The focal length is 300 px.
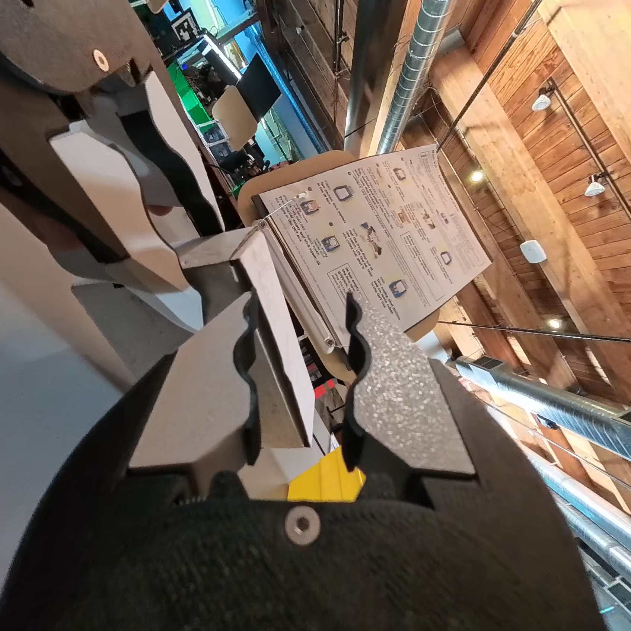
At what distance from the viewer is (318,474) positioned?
0.37 metres

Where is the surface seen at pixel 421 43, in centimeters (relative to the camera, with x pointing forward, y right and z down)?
(257.7, 87.7, -227.3)

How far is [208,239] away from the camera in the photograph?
0.18 m

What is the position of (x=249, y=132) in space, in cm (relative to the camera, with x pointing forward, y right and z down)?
(193.2, -43.7, -118.0)

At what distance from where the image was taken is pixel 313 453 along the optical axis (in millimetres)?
575

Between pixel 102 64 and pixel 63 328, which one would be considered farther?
pixel 63 328

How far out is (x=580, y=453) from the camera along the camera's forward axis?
4693mm

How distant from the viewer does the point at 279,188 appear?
444 millimetres

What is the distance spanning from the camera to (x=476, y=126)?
10.549 ft

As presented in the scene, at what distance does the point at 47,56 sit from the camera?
0.09m

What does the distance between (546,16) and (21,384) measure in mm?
3227

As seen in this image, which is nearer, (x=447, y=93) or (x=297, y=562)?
(x=297, y=562)

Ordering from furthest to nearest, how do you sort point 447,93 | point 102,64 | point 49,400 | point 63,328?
point 447,93 → point 63,328 → point 49,400 → point 102,64

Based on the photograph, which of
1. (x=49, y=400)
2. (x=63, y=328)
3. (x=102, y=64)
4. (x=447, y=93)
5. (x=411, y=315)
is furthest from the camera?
(x=447, y=93)

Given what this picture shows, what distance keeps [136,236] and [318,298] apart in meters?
0.32

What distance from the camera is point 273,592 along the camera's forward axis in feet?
0.14

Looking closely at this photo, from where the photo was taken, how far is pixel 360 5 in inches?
100.74

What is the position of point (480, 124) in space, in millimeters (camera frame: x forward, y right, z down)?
(3209, 1688, -1971)

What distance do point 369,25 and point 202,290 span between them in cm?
379.3

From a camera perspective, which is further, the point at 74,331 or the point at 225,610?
the point at 74,331

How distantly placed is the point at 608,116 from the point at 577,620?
3028 millimetres

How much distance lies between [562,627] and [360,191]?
524 millimetres

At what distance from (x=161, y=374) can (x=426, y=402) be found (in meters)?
0.07
